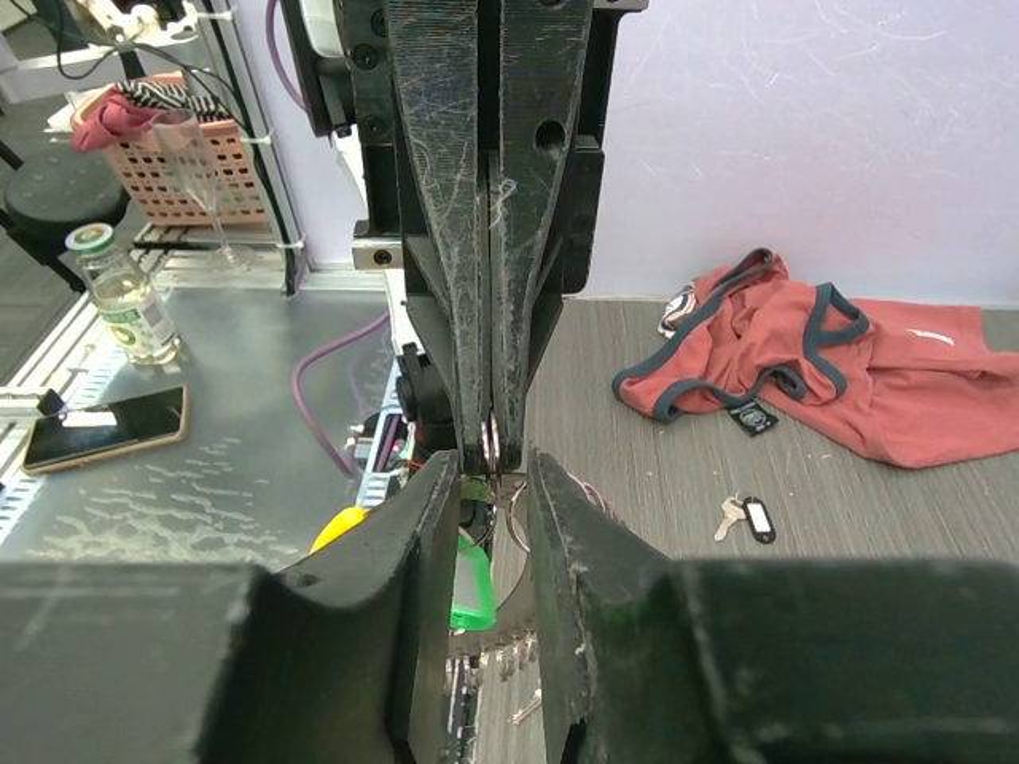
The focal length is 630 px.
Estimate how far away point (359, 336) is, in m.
0.781
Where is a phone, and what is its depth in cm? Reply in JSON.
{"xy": [69, 438], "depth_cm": 67.1}
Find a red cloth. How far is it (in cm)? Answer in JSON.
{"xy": [115, 118], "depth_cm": 81.1}
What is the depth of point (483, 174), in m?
0.154
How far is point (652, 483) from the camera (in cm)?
61.9
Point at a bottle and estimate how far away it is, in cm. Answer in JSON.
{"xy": [124, 298], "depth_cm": 69.1}
